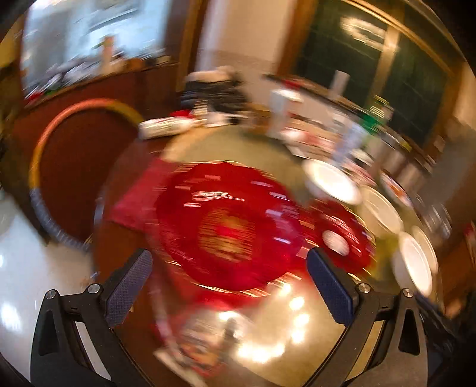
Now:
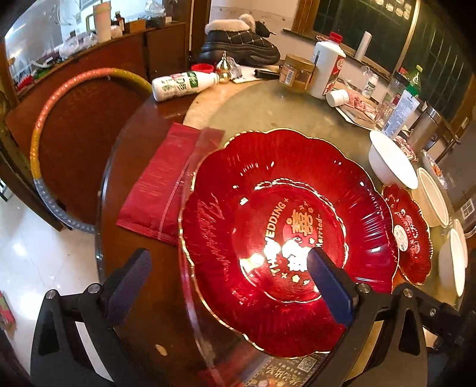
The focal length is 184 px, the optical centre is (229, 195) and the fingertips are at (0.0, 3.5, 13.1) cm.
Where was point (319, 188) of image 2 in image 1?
[249, 203]
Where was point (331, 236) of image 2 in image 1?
[257, 236]
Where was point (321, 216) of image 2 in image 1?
[251, 222]
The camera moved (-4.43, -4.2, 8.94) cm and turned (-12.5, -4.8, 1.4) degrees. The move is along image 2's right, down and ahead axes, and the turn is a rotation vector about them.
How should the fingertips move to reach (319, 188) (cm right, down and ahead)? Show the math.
Match in image 1: (249, 203)
Lens distortion: too large to triangulate
Depth by eye ≈ 18.7 cm
Right of the camera ≈ 10.0 cm
Down from the camera ≈ -0.8 cm
From the fingertips = (right, down, depth) - fingertips = (10.0, -0.8, 18.7) - (0.0, 3.5, 13.1) = (10.0, -4.3, 5.6) cm
Between the fingers? no
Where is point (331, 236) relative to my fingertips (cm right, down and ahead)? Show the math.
Match in image 1: (257, 236)
Lens distortion: too large to triangulate
Depth by eye ≈ 16.7 cm
Right of the camera ≈ 10.6 cm
Down from the camera ≈ 4.3 cm
From the fingertips = (right, down, depth) - fingertips = (10.6, 4.3, 16.7) - (0.0, 3.5, 13.1) = (10.6, 0.8, 3.6) cm
Between the fingers? no
